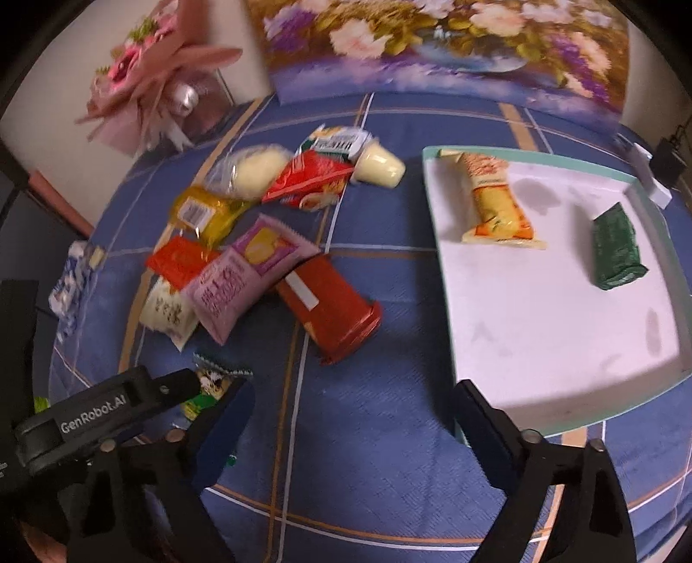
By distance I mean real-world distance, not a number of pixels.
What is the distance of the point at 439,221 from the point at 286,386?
0.17 m

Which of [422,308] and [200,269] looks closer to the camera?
[422,308]

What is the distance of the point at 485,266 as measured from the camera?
0.587 feet

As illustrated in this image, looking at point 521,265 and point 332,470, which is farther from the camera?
point 521,265

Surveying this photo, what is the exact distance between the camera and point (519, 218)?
15.3cm

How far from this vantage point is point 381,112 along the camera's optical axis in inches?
11.12

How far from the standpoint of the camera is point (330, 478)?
14.9 cm

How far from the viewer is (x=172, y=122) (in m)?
0.28

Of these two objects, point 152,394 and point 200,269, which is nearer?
point 152,394

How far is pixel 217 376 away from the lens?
0.17 metres

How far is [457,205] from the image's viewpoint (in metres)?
0.20

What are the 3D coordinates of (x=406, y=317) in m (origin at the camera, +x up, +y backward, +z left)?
(-0.009, -0.180, -0.039)

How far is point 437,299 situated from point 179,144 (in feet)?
1.53

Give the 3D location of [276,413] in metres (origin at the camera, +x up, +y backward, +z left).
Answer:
(-0.077, -0.173, 0.052)

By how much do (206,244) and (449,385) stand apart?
0.807 ft

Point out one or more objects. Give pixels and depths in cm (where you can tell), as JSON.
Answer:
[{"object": "green-white snack", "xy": [214, 379], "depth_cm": 17.1}, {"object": "green packet", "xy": [616, 253]}, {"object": "yellow packet", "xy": [497, 203], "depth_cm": 15.6}]

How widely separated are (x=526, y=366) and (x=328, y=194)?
19.7 centimetres

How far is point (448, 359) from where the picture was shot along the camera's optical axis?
6.46 inches
